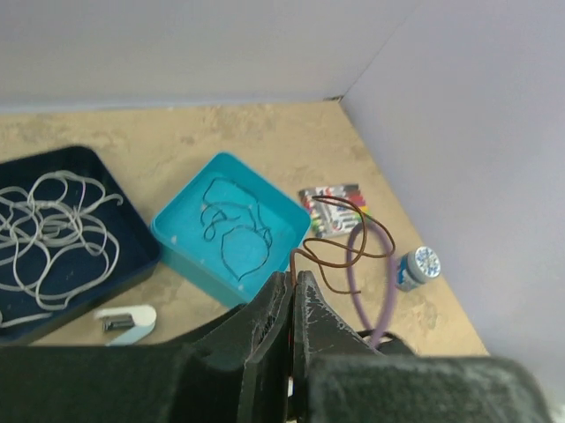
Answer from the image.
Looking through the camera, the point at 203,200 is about 24 inches away.
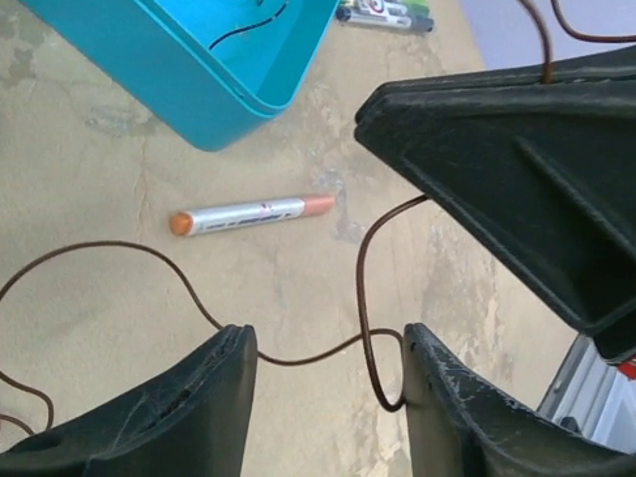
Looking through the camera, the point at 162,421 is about 3 inches away.
